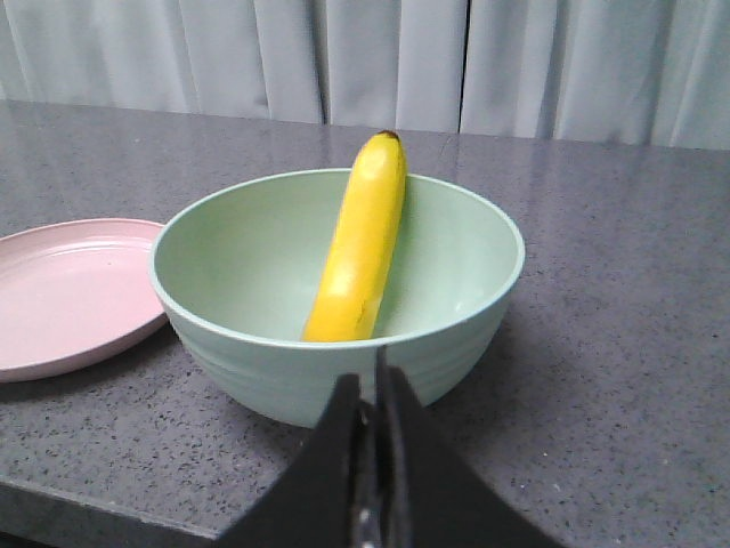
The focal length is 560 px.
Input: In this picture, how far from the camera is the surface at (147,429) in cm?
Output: 31.6
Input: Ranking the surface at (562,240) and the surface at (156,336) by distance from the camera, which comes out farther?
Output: surface at (562,240)
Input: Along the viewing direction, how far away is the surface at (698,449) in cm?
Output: 30.2
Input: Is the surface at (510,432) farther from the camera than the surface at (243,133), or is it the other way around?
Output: surface at (243,133)
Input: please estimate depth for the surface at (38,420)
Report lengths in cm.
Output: 32.3
